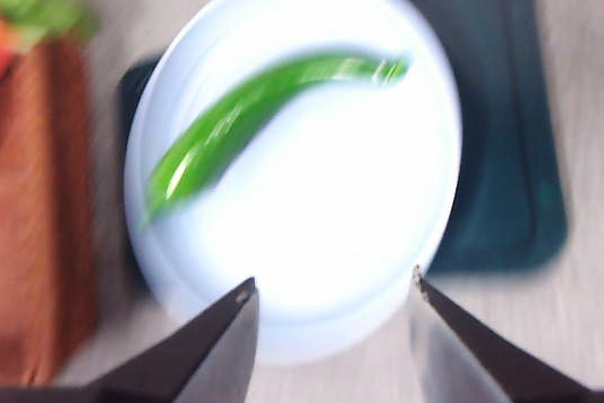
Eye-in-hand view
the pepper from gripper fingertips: 16.2 cm
